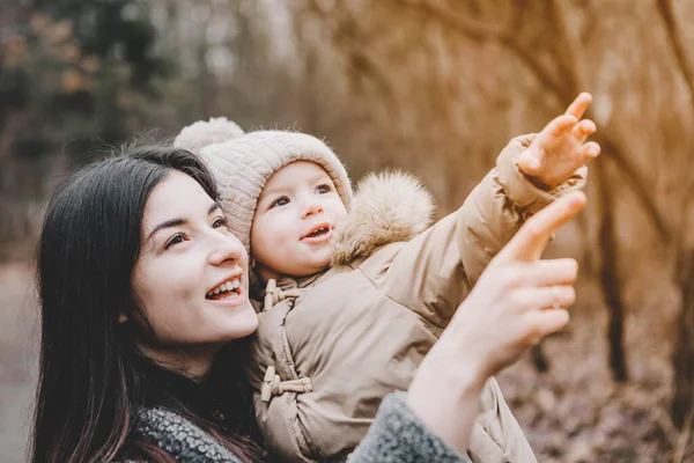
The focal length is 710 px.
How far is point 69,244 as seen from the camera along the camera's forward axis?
7.08 feet

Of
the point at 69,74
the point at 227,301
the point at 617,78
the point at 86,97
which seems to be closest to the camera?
the point at 227,301

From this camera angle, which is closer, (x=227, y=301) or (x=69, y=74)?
(x=227, y=301)

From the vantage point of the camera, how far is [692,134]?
18.0 ft

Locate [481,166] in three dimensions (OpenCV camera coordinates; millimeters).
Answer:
(1858, -901, 9781)

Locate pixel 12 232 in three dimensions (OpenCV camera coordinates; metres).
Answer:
(-10.36, 0.02, 21.95)

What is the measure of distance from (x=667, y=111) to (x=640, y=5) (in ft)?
5.25

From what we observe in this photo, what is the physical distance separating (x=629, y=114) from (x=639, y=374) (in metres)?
3.78

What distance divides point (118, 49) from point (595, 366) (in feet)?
33.0

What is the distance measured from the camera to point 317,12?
1085 cm

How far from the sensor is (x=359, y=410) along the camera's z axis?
1.90 meters

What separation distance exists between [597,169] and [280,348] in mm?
5082

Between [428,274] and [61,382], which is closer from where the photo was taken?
[428,274]

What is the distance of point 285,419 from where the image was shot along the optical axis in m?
2.02

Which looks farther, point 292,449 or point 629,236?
point 629,236

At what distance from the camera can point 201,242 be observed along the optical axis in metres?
2.13

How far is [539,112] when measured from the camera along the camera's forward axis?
10.0 metres

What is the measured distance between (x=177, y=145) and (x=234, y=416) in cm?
109

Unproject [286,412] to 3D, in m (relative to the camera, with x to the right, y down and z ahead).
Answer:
(-0.17, 0.52, 2.02)

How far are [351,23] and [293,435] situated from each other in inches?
412

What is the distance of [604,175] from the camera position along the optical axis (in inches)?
257

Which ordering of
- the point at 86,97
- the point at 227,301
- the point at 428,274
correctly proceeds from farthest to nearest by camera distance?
the point at 86,97, the point at 227,301, the point at 428,274

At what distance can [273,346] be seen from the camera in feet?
7.03
